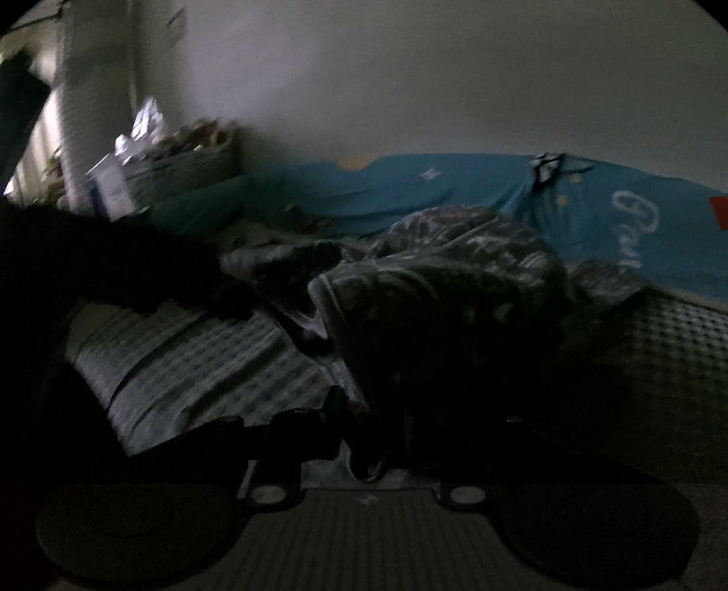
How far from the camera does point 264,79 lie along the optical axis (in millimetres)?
821

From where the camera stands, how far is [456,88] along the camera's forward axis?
1.797 ft

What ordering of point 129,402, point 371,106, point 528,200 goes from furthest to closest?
point 371,106
point 528,200
point 129,402

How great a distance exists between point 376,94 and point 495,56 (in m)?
0.291

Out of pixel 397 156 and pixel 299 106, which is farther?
pixel 299 106

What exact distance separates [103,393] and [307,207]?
2.016 ft

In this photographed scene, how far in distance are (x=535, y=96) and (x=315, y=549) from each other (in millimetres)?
676

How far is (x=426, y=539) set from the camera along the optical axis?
4.6 cm

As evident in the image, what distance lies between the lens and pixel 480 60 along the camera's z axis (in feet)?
1.600

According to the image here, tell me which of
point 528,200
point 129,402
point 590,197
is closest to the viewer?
point 129,402

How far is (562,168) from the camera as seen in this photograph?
440 mm

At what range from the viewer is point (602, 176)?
402 millimetres

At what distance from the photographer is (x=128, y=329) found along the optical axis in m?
0.513

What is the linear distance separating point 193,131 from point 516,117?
903 mm

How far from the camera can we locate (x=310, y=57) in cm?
70.2

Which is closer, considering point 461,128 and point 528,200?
point 528,200

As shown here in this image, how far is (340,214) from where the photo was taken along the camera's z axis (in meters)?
0.736

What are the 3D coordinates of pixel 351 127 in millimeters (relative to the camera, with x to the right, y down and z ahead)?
(-34, -452, 738)

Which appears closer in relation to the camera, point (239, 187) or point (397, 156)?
point (397, 156)

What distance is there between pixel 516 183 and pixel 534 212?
5.8 cm

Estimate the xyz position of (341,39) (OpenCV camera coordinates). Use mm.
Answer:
(-58, -670, 627)

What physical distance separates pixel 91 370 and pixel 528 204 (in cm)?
75.6

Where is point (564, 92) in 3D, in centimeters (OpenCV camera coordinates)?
(35.0, -38.8, 42.3)
